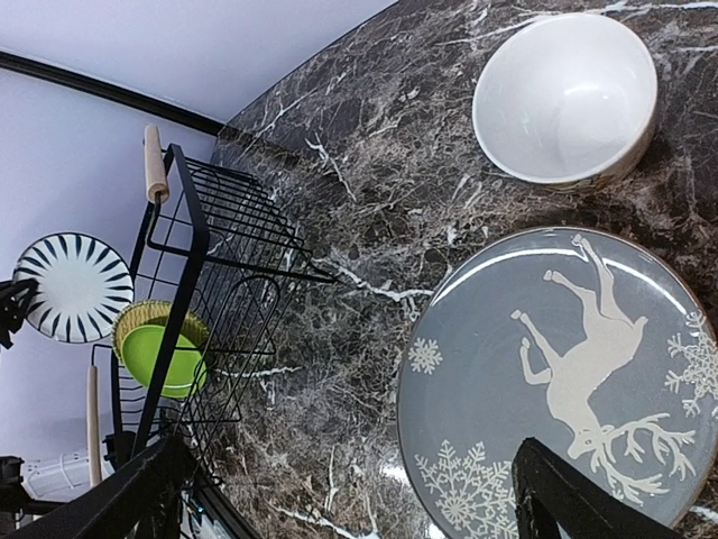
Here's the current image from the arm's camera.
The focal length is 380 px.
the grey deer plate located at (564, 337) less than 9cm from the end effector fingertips Nope
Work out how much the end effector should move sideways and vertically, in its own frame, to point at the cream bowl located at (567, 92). 14.6cm to the right, then 10.4cm up
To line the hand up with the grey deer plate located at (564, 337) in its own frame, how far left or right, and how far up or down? 12.6cm to the right, then 3.4cm down
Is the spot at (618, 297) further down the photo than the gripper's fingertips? Nope
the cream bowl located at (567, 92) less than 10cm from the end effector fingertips Nope
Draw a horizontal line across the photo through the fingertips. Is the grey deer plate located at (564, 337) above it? Yep
